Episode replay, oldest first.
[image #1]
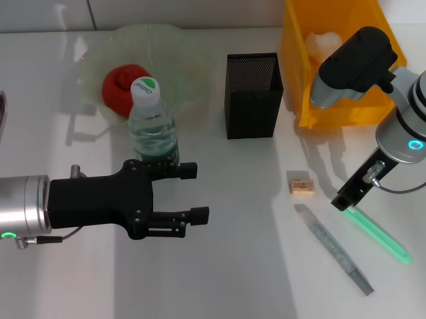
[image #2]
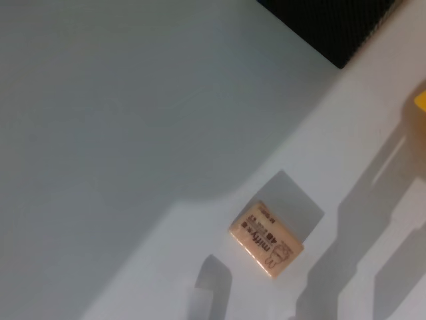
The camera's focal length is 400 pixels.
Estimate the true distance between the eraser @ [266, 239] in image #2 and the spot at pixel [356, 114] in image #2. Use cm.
I get 8.2 centimetres.
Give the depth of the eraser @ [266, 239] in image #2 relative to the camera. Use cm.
Close to 19.2 centimetres.
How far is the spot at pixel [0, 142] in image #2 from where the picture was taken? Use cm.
That's 21.2 centimetres.
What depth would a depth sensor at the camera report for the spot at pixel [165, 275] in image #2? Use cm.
Maybe 20.1 centimetres.
